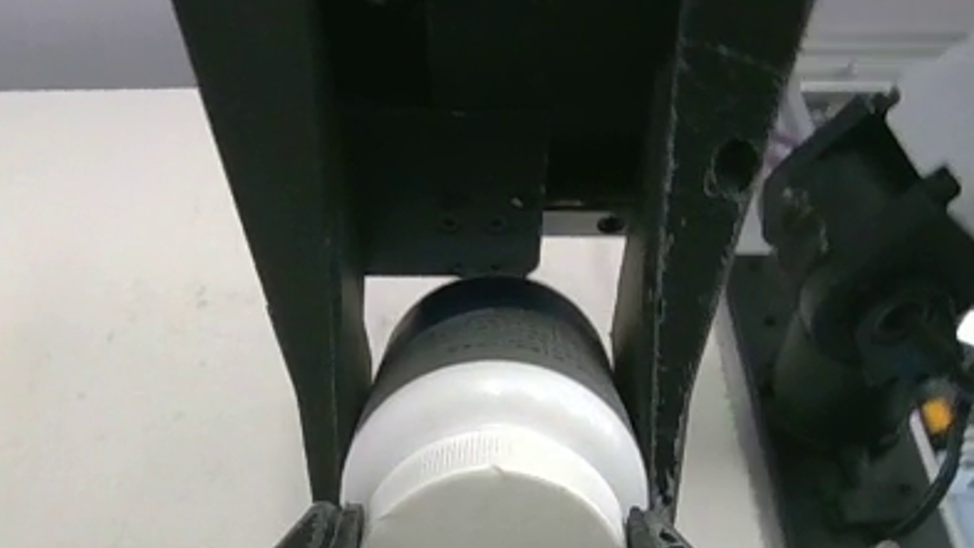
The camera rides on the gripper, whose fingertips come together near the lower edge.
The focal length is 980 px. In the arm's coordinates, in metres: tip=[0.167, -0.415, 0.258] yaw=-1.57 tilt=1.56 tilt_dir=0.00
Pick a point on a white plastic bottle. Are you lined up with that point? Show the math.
White plastic bottle: pixel (496, 479)
Going straight down, the gripper lands at: (502, 531)
Offset right in the picture ≈ -0.001 m
Offset up in the picture ≈ -0.004 m
Picture right, in the arm's axes = (cos(yaw), sin(yaw)) = (cos(-1.57), sin(-1.57)) = (0.001, -1.000)
Picture up, in the arm's axes = (-sin(yaw), cos(yaw)) = (1.000, 0.001)
Move = offset right × picture right + offset up × picture up = -0.001 × (0.001, -1.000) + (-0.004) × (1.000, 0.001) = (-0.004, 0.001) m
Goal = tip + move = (0.167, -0.415) + (-0.004, 0.001) = (0.163, -0.414) m
Distance to move = √((-0.004)² + 0.001²) = 0.004 m
Lined up (within 0.02 m)? 0.004 < 0.02, so yes
